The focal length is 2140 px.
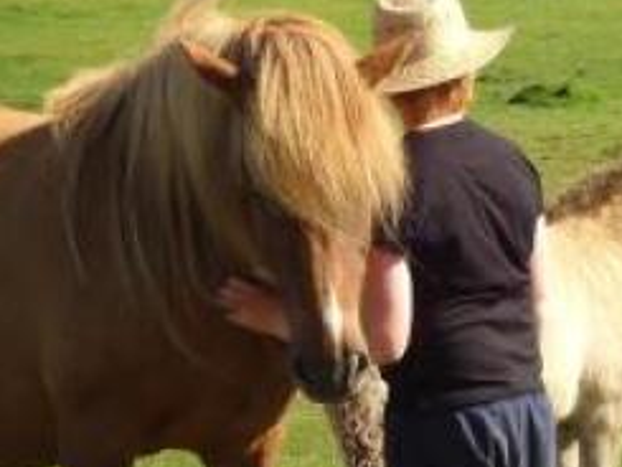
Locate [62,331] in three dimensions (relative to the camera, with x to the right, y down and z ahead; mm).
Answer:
(-660, 260, 5773)

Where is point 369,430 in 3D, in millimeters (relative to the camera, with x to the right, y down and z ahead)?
(197, 664, 7238)

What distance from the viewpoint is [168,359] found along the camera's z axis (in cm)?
564

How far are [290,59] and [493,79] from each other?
23.7 metres

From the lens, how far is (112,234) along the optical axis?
5655 mm

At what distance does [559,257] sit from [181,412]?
3.33m

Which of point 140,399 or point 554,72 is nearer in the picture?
point 140,399

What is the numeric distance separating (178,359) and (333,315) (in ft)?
2.71

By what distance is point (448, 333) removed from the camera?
528 centimetres

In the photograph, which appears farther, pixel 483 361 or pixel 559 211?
pixel 559 211

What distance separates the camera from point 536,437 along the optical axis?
543 cm

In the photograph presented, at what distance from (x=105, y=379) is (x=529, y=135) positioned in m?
18.7

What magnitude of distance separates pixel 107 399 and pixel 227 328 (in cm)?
43

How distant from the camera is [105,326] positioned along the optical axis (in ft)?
18.6

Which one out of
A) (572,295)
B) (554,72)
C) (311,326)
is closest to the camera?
(311,326)

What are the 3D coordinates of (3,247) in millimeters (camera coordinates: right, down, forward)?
(-844, 38, 5988)

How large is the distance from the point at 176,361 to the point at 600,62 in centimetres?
2405

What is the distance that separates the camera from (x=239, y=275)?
17.6 feet

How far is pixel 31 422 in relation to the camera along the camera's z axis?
6064 millimetres

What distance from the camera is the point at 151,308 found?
5587 millimetres

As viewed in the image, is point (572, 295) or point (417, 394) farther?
point (572, 295)

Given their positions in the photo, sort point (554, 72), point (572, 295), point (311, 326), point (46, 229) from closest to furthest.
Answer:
point (311, 326)
point (46, 229)
point (572, 295)
point (554, 72)

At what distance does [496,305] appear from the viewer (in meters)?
5.33
